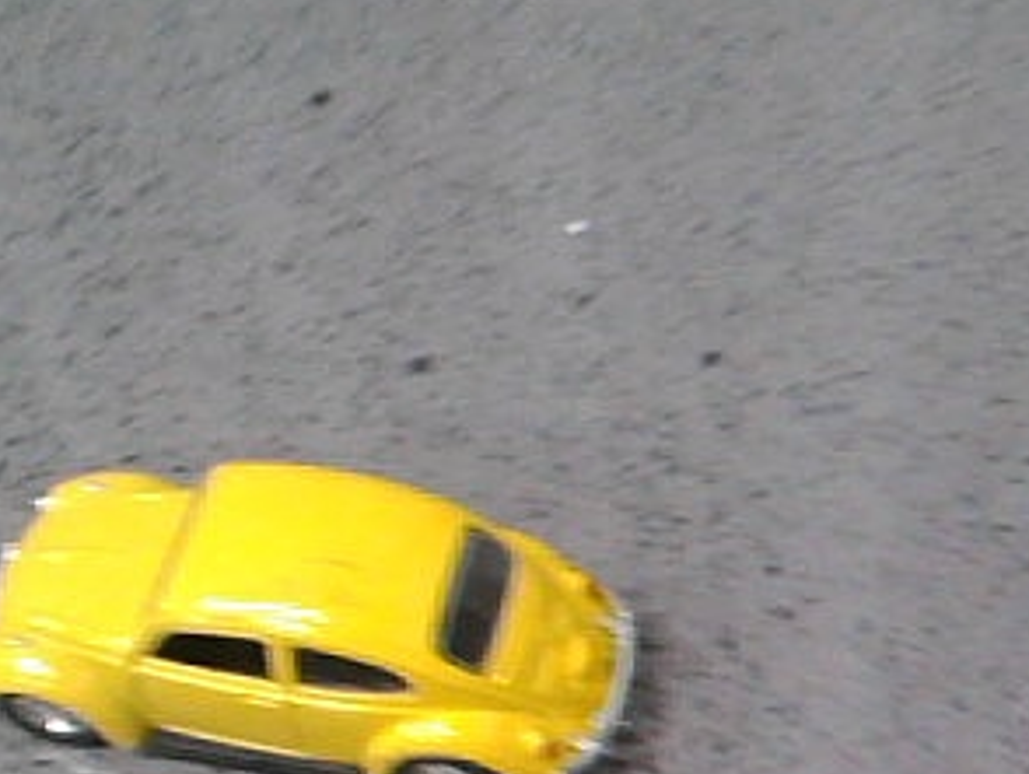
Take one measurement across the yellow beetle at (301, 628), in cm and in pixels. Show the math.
True span ≈ 4.9 cm
Edge pixels: (279, 762), (329, 472)
Span in pixels = √((329 − 279)² + (762 − 472)²) = 294 px
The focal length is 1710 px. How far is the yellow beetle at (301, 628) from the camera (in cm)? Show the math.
Depth = focal length × true span / span in pixels = 1710 × 4.9 / 294 = 28.5 cm
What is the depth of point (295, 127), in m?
0.395
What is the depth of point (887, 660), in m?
0.311
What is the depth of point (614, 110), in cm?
40.4
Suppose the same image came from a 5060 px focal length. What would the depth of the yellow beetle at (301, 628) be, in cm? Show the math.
Depth = focal length × true span / span in pixels = 5060 × 4.9 / 294 = 84.3 cm
